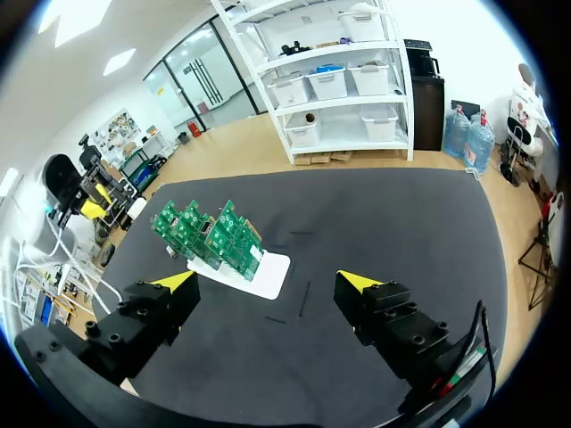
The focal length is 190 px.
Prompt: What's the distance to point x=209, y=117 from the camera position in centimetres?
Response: 378

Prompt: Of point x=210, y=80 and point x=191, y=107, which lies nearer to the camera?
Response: point x=210, y=80

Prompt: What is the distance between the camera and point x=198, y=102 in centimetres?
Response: 351

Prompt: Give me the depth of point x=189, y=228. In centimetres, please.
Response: 26

